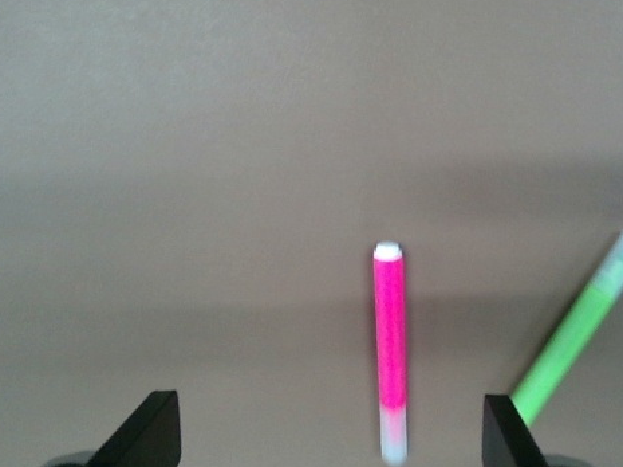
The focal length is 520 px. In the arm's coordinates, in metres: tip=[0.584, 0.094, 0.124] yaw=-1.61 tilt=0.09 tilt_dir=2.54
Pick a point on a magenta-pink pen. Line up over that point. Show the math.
Magenta-pink pen: pixel (387, 252)
Going straight down, the gripper lands at: (361, 280)
Gap right in the picture ~ 0.015 m
Gap up in the picture ~ 0.019 m
Picture right, in the arm's axes = (cos(yaw), sin(yaw)) = (cos(-1.61), sin(-1.61)) = (-0.039, -0.999)
Picture up, in the arm's axes = (-sin(yaw), cos(yaw)) = (0.999, -0.039)
Move = gap right * picture right + gap up * picture up = 0.015 * (-0.039, -0.999) + 0.019 * (0.999, -0.039) = (0.018, -0.016) m
Target = tip + move = (0.584, 0.094) + (0.018, -0.016) = (0.602, 0.078) m
Distance to move = sqrt(0.018**2 + (-0.016)**2) = 0.024 m
Lined up before the move (within 0.02 m)? 0.024 >= 0.02, so no
